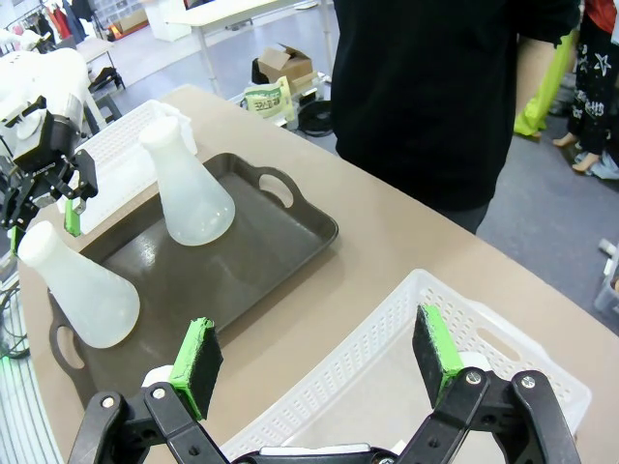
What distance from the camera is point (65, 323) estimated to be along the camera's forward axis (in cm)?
41.1

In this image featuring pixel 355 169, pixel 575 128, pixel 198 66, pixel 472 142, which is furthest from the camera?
pixel 198 66

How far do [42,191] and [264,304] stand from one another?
304 millimetres

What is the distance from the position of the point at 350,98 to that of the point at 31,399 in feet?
2.77

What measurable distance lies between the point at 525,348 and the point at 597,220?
67.10 inches

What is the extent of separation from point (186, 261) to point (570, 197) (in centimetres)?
186.1

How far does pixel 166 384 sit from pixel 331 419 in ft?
0.86

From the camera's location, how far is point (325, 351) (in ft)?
1.19

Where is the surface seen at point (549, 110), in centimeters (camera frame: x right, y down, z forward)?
(171.4, -92.0, 197.2)

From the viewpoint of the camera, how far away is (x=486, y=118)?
430mm

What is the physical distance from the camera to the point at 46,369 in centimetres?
37.7

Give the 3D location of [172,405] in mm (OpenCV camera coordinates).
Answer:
(-38, 46, 84)

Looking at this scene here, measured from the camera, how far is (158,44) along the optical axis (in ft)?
14.62

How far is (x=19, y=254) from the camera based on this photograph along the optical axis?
284mm

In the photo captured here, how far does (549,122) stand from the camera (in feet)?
6.24

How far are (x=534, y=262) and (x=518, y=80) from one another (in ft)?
3.78

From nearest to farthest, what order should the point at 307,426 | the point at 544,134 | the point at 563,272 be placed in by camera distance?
the point at 307,426 < the point at 563,272 < the point at 544,134

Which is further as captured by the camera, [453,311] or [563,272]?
[563,272]

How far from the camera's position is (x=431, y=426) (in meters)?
0.07

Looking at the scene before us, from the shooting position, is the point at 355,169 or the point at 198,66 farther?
the point at 198,66

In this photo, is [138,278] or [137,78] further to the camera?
[137,78]

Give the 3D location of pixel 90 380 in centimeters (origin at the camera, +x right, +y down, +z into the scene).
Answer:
(-28.1, 18.1, 36.0)

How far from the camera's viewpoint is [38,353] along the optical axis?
15.60 inches
